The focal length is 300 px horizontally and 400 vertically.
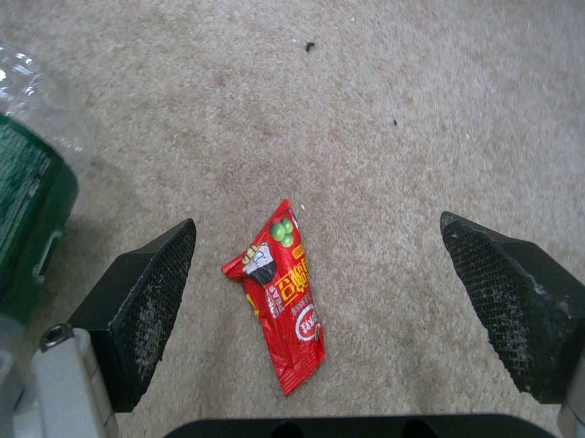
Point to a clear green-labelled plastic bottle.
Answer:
(27,170)

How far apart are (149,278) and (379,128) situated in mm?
222

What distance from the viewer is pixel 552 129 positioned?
1.045ft

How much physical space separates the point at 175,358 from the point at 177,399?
0.015m

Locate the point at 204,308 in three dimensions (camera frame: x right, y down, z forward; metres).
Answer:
(-0.050, 0.038, 0.167)

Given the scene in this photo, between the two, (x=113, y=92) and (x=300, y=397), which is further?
(x=113, y=92)

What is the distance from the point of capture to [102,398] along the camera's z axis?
0.222ft

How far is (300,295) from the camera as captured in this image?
0.167m

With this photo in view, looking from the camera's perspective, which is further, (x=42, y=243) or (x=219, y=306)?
(x=219, y=306)

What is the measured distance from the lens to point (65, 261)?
0.162m

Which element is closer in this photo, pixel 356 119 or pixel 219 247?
pixel 219 247

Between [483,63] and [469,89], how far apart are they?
0.180 ft

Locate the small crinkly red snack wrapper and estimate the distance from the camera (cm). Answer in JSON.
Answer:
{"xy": [284, 298], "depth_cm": 16.2}

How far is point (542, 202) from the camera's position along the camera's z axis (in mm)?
266

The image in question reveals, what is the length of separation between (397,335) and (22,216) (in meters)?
0.195

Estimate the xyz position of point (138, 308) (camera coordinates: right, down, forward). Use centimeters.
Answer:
(-4.2, 1.8, 8.0)

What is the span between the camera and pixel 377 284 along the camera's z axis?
0.196 meters

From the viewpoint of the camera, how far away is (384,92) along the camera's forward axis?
0.283 meters

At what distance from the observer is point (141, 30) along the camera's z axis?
0.815 ft
